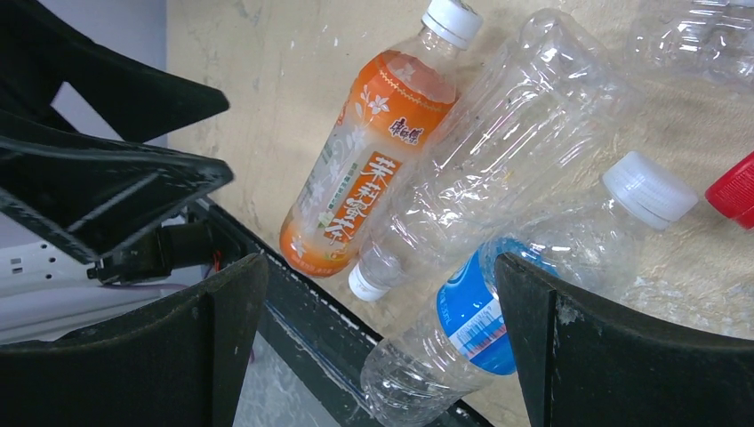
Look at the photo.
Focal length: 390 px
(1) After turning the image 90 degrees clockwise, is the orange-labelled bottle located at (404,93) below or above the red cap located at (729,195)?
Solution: Above.
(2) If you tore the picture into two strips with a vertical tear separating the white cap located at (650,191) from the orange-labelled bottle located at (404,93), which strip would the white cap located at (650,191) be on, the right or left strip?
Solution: Right.
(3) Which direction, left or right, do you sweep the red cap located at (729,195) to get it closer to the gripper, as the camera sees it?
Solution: Left.
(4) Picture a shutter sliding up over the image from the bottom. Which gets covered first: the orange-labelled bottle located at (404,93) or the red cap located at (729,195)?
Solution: The red cap.
